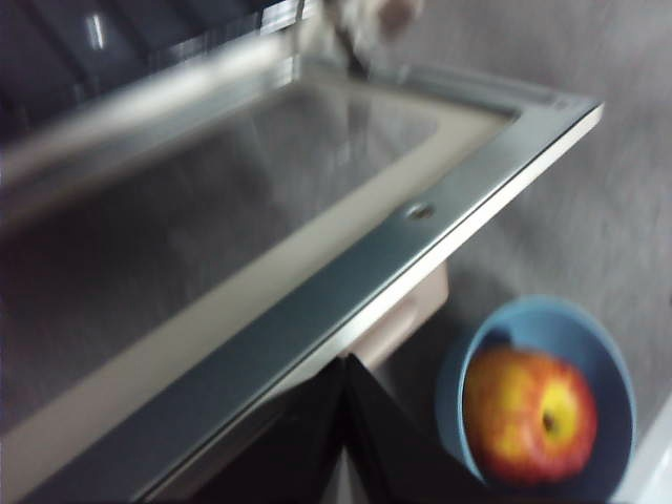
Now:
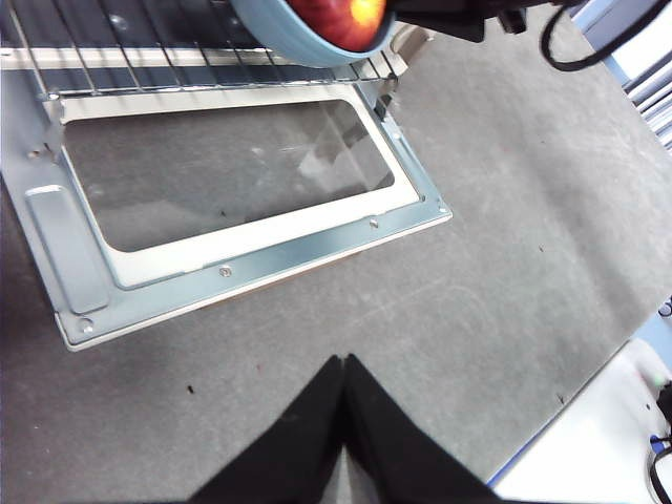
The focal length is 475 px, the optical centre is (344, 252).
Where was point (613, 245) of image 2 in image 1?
out of view
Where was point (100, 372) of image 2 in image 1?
out of view
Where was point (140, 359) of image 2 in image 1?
out of view
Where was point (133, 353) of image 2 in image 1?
out of view
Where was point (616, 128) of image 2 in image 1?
out of view
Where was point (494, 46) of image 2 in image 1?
out of view
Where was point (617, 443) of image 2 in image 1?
out of view
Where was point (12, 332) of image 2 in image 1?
out of view
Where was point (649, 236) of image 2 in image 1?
out of view
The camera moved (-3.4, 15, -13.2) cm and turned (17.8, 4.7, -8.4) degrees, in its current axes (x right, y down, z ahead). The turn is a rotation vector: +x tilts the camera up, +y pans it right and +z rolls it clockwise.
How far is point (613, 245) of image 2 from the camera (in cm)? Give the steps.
Match in image 1: out of view, so can't triangulate
Depth ≈ 61.5 cm
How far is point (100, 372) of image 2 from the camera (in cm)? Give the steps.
Match in image 1: out of view, so can't triangulate
Depth ≈ 26.2 cm
